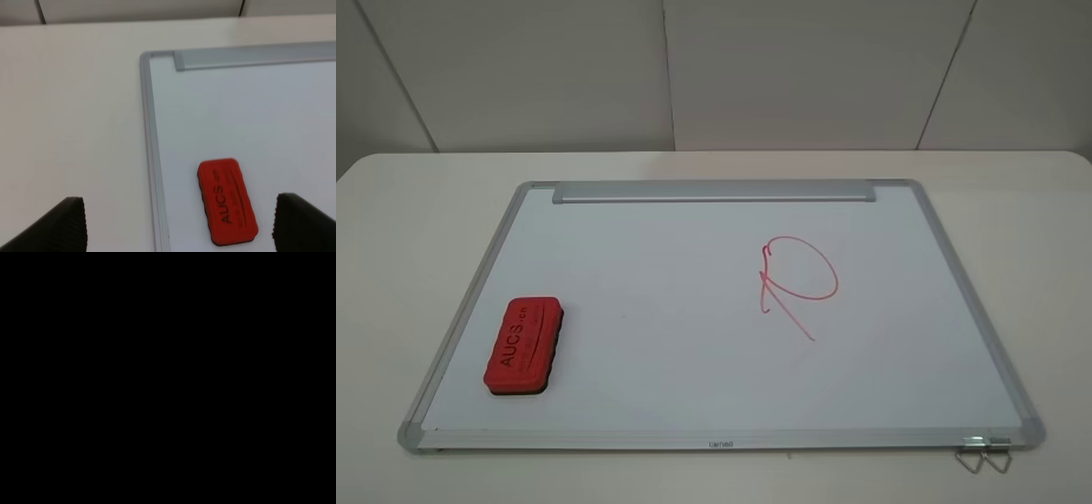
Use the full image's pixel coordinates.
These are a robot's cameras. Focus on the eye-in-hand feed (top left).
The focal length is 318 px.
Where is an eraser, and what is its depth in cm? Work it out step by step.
Position in the image: (227, 201)
Opposite edges: (204, 206), (248, 196)
Apparent size = √((248 - 204)² + (206 - 196)²) = 45 px
True size ≈ 5.8 cm
Depth = focal length · true size / apparent size = 318 · 5.8 / 45 = 41.0 cm
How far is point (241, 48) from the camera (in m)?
0.58
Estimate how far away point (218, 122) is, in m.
0.51
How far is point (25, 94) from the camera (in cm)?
51.6
